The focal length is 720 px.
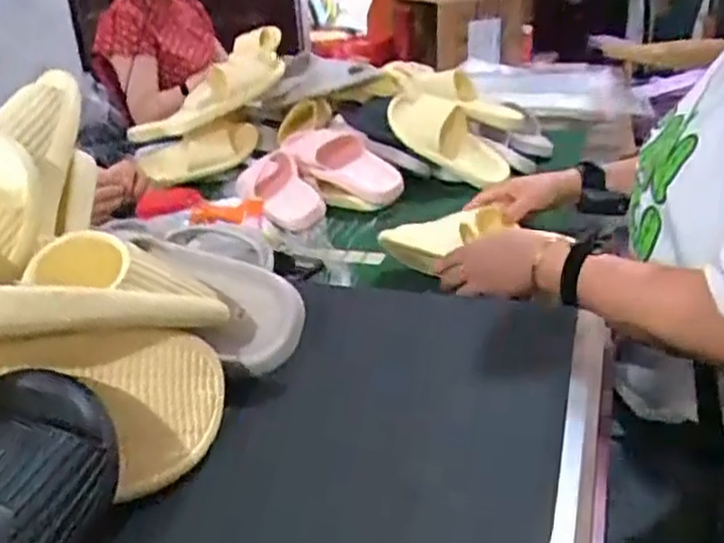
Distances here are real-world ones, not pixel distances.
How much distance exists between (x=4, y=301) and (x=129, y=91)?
2149 millimetres

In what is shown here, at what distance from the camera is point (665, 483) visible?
0.789 meters

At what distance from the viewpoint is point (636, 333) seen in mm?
670

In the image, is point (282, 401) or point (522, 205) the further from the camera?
point (522, 205)

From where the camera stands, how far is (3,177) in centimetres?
50.6

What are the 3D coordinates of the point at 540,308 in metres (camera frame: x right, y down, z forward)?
(0.167, 0.035, 0.678)

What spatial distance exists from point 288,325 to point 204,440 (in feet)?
0.433

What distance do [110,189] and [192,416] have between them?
77.8 cm

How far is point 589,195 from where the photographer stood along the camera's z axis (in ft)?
3.532

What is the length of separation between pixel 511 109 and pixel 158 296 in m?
1.328

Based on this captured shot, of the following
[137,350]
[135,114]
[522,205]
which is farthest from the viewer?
[135,114]

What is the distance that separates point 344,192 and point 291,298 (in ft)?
2.463

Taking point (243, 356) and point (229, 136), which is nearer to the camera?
point (243, 356)

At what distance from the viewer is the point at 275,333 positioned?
58.6cm

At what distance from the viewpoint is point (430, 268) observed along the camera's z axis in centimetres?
97.4

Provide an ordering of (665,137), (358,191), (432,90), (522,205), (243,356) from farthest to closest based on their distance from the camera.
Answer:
(432,90), (358,191), (522,205), (665,137), (243,356)

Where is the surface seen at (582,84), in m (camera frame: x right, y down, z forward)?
(0.624, -0.530, 2.067)

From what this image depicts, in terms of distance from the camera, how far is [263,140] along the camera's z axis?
5.294 ft

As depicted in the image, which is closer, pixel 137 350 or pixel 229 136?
pixel 137 350

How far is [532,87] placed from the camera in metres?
1.946

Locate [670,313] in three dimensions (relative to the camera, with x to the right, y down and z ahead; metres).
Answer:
(0.278, 0.038, 0.660)

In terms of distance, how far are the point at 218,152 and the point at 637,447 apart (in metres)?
1.152

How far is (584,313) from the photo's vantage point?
66.1 centimetres
